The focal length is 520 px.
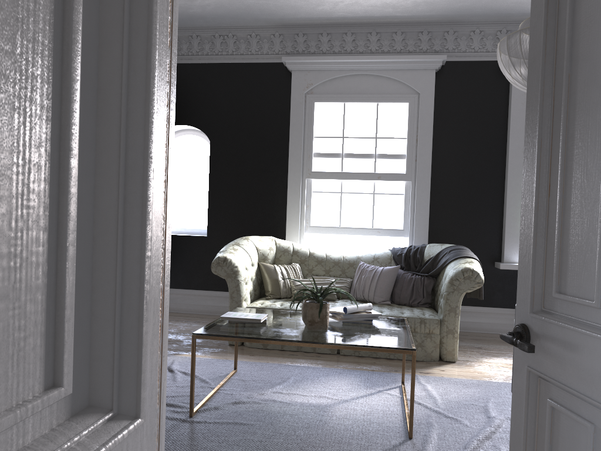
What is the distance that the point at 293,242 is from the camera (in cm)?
652

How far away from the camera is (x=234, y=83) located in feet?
23.3

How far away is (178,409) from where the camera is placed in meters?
3.56

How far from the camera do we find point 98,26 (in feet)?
2.06

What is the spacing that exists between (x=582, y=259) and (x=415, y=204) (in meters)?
5.31

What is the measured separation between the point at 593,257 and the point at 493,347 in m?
4.84

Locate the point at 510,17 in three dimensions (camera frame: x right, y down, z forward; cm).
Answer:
(256, -266, 632)

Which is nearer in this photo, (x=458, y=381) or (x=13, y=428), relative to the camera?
(x=13, y=428)

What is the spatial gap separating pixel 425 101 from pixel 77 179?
6.50 metres

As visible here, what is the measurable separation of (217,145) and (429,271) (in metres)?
3.34

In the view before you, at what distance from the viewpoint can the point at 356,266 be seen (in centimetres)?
623

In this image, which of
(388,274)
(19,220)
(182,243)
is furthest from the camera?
(182,243)

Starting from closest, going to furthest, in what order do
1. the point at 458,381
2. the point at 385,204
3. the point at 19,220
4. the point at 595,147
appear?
the point at 19,220 → the point at 595,147 → the point at 458,381 → the point at 385,204

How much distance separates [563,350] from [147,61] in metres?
1.31

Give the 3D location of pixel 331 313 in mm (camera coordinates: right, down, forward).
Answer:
(241, 610, 4073)

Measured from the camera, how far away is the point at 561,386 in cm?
143

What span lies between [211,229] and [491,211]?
146 inches

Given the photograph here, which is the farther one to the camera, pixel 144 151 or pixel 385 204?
pixel 385 204

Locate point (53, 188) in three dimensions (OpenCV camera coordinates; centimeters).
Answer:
(-26, -5, 56)

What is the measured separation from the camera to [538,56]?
1.60 metres

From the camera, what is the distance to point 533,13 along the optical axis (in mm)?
1640

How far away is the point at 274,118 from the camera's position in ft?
23.1

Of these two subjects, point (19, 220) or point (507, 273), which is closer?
point (19, 220)
